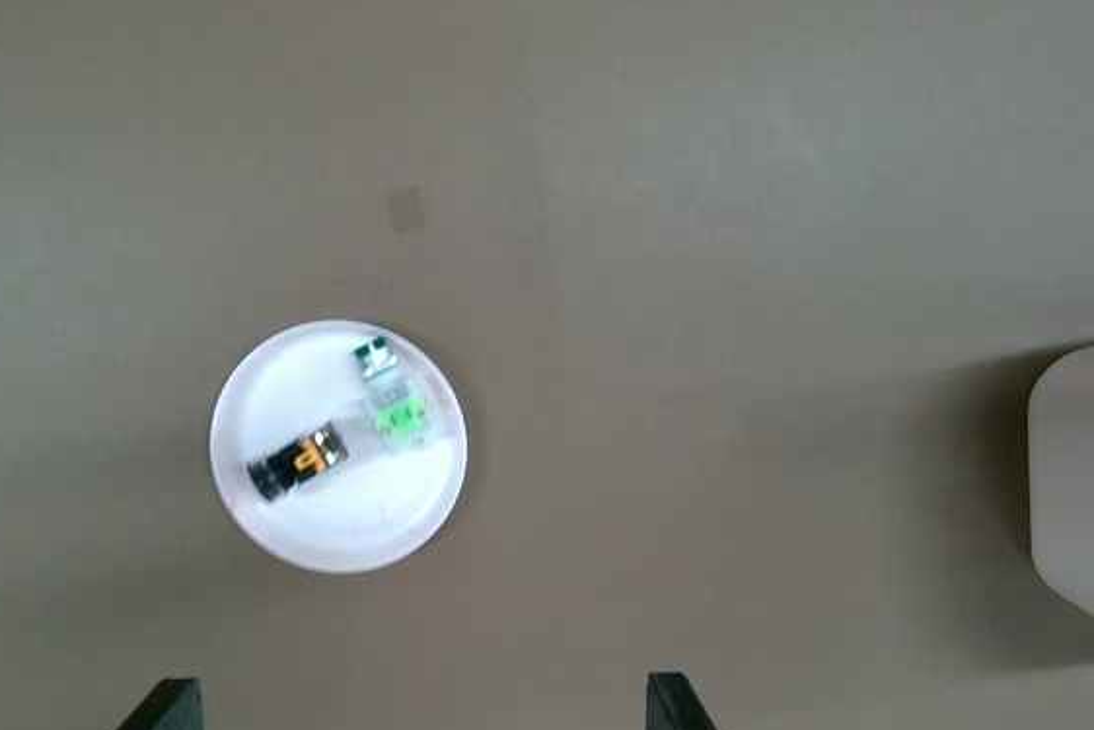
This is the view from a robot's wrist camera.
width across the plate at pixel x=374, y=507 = 7.3 inches
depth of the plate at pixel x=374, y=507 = 22.4 inches
